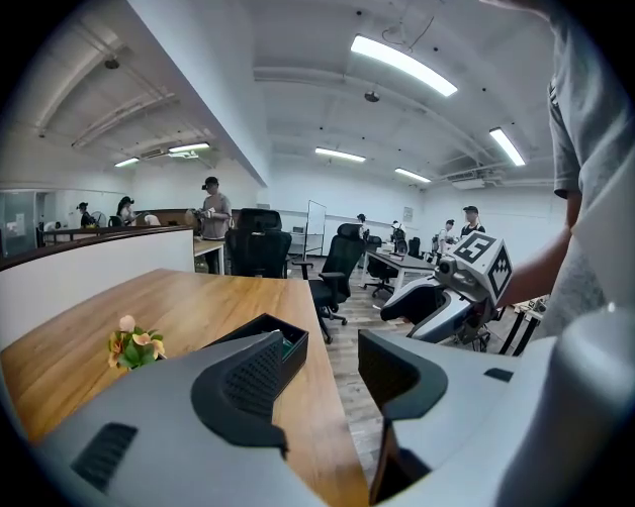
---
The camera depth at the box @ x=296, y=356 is 0.27 m.
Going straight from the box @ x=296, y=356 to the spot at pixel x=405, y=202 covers 6.27 m.
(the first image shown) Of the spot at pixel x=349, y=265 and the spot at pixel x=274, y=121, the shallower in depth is the spot at pixel x=349, y=265.
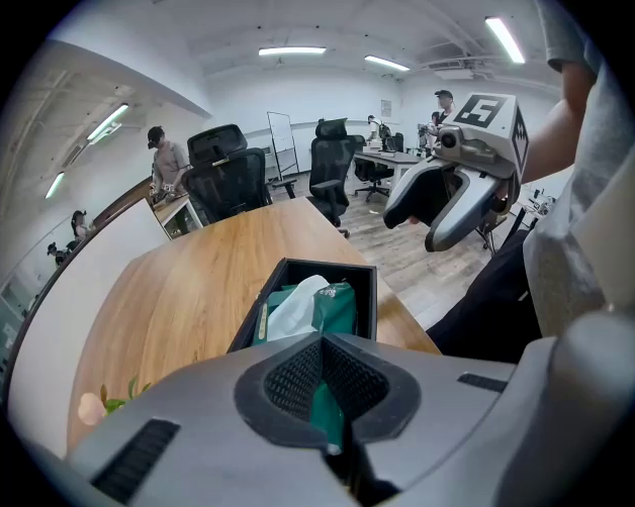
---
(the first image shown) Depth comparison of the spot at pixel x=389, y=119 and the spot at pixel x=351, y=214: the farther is the spot at pixel x=351, y=214.
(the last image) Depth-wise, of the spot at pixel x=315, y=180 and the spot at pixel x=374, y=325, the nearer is the spot at pixel x=374, y=325.
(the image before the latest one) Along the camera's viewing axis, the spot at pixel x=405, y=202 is 5.11 m out.
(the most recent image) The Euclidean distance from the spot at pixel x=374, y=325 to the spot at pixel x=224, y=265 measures 0.39 m.
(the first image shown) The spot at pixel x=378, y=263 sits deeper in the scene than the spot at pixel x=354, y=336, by 1.02 m.
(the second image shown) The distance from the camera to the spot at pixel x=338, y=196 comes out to 1.24 m.
